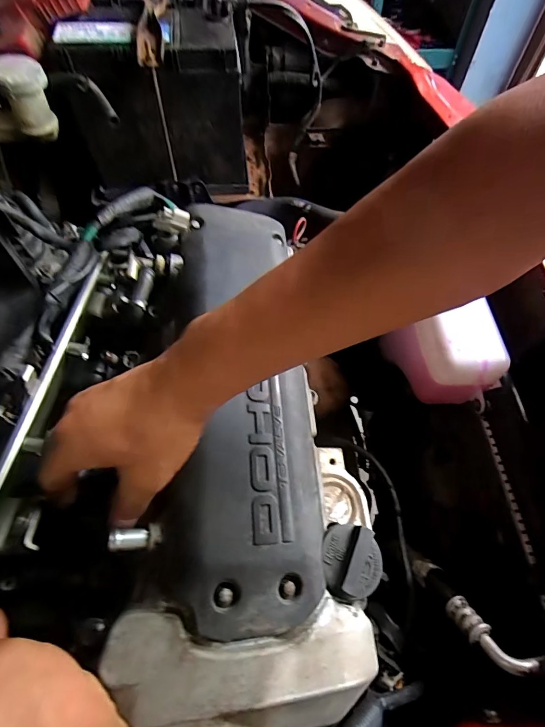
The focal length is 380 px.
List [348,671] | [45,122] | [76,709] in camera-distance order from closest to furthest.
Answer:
[76,709], [348,671], [45,122]

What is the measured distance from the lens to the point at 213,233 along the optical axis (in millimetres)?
393

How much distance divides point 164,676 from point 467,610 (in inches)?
10.76

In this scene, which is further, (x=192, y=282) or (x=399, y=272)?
(x=192, y=282)

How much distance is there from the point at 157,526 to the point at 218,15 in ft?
2.098

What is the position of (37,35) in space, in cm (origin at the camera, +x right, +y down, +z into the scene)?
(-28.6, -39.9, 48.8)

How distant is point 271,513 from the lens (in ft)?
0.899

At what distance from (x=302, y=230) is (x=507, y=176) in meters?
0.389

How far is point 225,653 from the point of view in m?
0.238

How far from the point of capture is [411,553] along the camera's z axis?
0.422 m

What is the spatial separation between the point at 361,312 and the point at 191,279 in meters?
0.203

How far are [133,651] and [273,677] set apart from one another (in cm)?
8.9

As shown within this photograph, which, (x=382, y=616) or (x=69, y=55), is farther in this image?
(x=69, y=55)

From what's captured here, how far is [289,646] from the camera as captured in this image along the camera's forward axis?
0.248 metres

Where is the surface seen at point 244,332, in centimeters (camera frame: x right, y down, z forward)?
(-1.5, -1.7, 21.3)

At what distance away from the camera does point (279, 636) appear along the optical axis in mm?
251

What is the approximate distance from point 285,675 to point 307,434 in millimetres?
162

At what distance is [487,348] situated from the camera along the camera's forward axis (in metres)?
0.385

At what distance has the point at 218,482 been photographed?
27.2cm

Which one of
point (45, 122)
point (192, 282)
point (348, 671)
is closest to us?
point (348, 671)

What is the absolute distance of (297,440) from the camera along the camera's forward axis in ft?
1.020

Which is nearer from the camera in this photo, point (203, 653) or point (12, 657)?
point (12, 657)

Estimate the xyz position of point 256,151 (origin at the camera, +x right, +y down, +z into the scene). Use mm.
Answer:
(-27, -386, 707)
